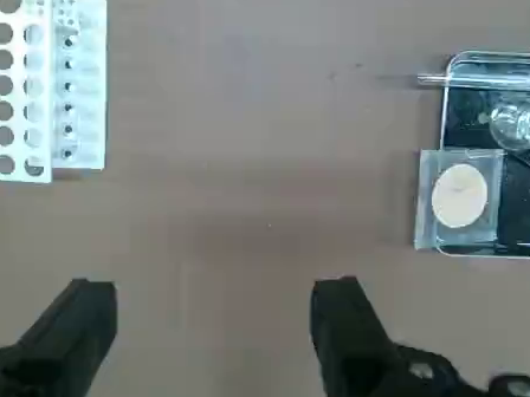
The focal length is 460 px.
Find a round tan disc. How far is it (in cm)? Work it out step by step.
Pixel: (459, 194)
Edge pixels: (460, 164), (460, 227)
Span in pixels = 227 − 164 = 63 px
Real span ≈ 8.1 cm
Distance = focal length × real span ÷ span in pixels = 460 × 8.1 ÷ 63 = 59.1 cm
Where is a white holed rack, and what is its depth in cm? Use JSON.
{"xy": [45, 82], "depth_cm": 50.1}
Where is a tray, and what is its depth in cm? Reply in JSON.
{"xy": [522, 69], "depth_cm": 57.4}
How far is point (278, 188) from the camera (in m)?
0.601
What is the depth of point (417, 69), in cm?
57.8
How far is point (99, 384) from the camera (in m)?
0.643
